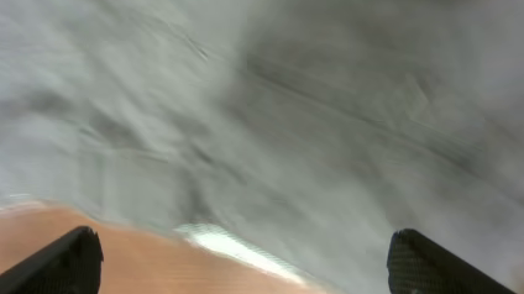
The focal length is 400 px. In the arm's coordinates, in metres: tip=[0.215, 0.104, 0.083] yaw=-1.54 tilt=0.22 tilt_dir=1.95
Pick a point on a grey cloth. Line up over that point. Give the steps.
Grey cloth: pixel (314, 66)
Spot straight below the gripper: (289, 83)
Error right in the image ≈ 0.010 m
Error up in the image ≈ 0.009 m
Image right, in the arm's axes = (cos(yaw), sin(yaw)) = (cos(-1.54), sin(-1.54)) = (0.031, -1.000)
Image up, in the arm's axes = (-sin(yaw), cos(yaw)) = (1.000, 0.031)
Move = error right × image right + error up × image up = 0.010 × (0.031, -1.000) + 0.009 × (1.000, 0.031) = (0.009, -0.010) m
Goal = tip + move = (0.215, 0.104) + (0.009, -0.010) = (0.224, 0.094) m
Length of the move = √(0.009² + (-0.010)²) = 0.013 m
Already lined up (within 0.02 m)? 0.013 < 0.02, so yes
